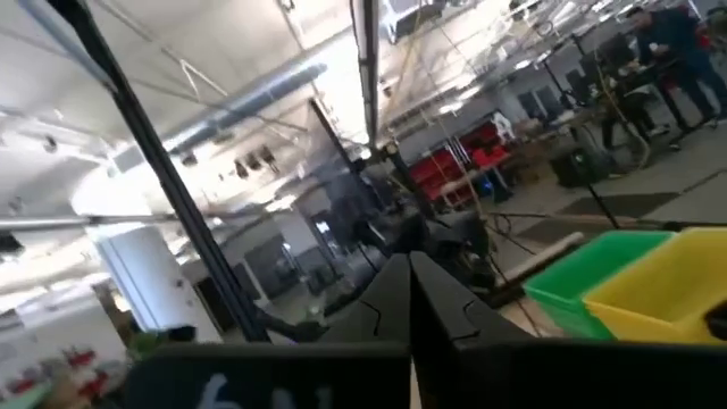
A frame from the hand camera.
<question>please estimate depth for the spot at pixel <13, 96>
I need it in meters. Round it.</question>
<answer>Approx. 2.44 meters.</answer>
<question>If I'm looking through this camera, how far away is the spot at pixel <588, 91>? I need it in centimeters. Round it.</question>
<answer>Approx. 426 centimeters.</answer>
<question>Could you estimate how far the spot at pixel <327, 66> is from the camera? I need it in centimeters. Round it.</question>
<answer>Approx. 375 centimeters.</answer>
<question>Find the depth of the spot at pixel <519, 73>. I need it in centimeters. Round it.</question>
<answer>Approx. 450 centimeters.</answer>
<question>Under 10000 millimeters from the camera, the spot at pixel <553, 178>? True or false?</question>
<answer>True.</answer>
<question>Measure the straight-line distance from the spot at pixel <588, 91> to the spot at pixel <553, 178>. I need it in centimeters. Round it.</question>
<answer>Approx. 108 centimeters.</answer>
